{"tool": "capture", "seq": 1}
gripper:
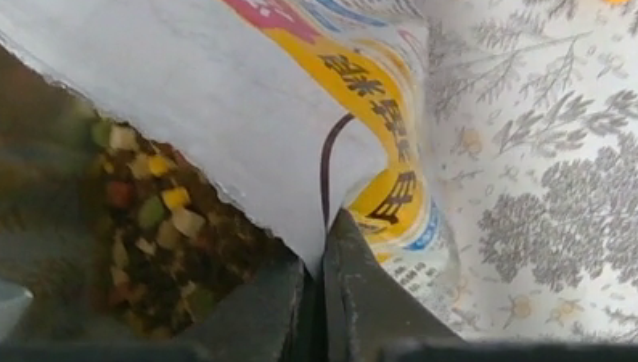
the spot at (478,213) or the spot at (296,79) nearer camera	The spot at (296,79).
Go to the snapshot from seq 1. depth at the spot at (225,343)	0.081 m.
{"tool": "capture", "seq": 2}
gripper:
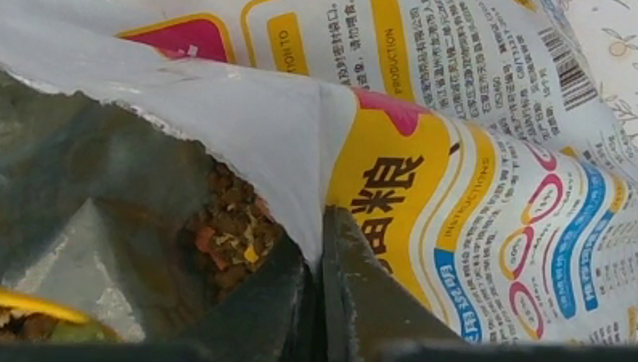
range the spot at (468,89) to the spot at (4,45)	0.126 m.
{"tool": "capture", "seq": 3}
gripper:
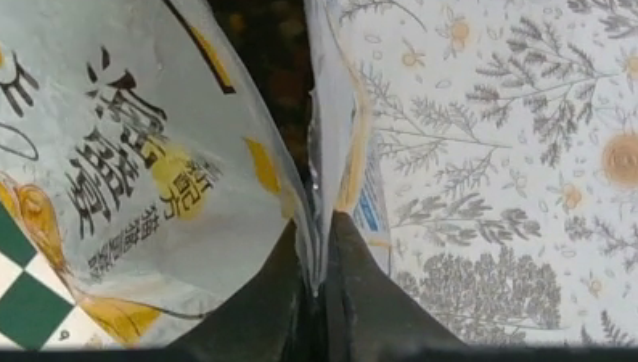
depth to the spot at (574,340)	0.498 m.
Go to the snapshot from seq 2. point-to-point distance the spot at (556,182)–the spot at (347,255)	0.110 m.
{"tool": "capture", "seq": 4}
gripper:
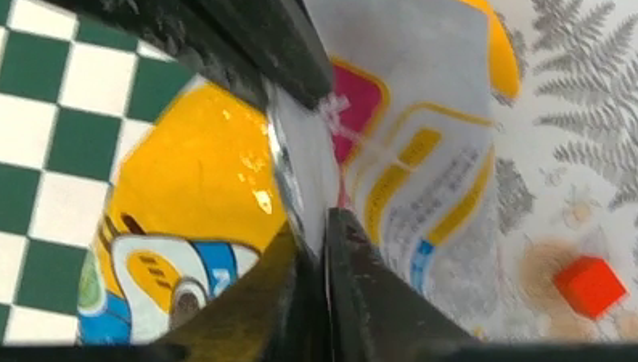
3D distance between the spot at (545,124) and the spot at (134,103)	0.240 m.
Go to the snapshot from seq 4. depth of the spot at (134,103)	0.391 m.
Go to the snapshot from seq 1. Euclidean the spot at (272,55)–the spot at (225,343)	0.072 m.
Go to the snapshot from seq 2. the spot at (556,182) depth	0.203 m.
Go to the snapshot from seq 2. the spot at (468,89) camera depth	0.205 m.
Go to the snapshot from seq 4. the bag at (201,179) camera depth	0.186 m.
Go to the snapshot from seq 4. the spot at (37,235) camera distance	0.384 m.
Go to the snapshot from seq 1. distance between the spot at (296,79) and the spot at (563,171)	0.361 m.
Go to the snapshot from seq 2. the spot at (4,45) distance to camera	0.145 m.
